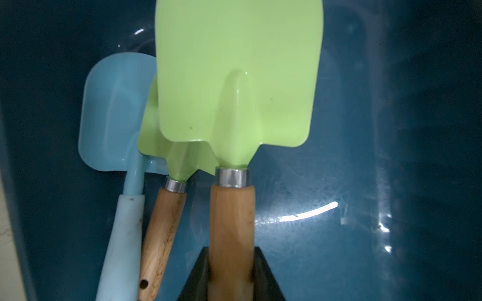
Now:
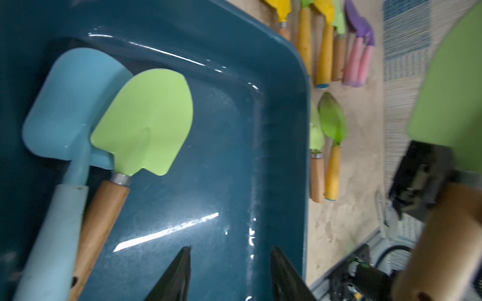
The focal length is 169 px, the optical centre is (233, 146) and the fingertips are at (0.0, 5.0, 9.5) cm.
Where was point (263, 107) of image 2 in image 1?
[390, 27]
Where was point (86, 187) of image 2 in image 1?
[141, 196]
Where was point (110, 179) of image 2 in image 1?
[165, 185]
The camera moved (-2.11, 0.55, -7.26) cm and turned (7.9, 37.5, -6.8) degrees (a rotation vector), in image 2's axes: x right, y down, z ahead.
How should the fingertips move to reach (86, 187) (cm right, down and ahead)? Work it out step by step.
In image 1: (141, 196)
Lens distortion: small
With the camera's turn undone = (141, 196) rotated by (-7.9, -37.5, 6.8) degrees = (-204, 269)
Shift in x = -204 - 86 = -290 px
Pixels from centre = -204 - 233 = -437 px
Depth = (focal length * move right - pixels from centre * move ahead) / shift = (169 * (-2.11) - (-437) * (-7.26)) / (-290) = (-356.59 - 3172.62) / (-290) = -3529.21 / (-290) = 12.2 cm
Right of the camera ~ -10.7 cm
Down from the camera ~ 2.8 cm
From the fingertips = (right, down, depth) - fingertips = (-10.7, 2.8, 12.2) - (0.0, 5.0, 9.5) = (-10.7, -2.2, 2.7) cm
Between the fingers? no
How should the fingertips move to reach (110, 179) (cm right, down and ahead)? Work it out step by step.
In image 1: (165, 185)
Lens distortion: small
With the camera's turn undone = (165, 185) rotated by (-7.9, -37.5, 6.8) degrees = (-82, 231)
Shift in x = -82 - 110 = -192 px
Pixels from centre = -82 - 233 = -315 px
Depth = (focal length * move right - pixels from centre * move ahead) / shift = (169 * (-2.11) - (-315) * (-7.26)) / (-192) = (-356.59 - 2286.9) / (-192) = -2643.49 / (-192) = 13.8 cm
Right of the camera = (x - centre x) * depth / focal length = (110 - 233) * 13.8 / 169 = -10.0 cm
Down from the camera = (y - centre y) * depth / focal length = (179 - 146) * 13.8 / 169 = 2.7 cm
From the fingertips = (right, down, depth) - fingertips = (-10.0, 2.7, 13.8) - (0.0, 5.0, 9.5) = (-10.0, -2.3, 4.3) cm
Between the fingers? no
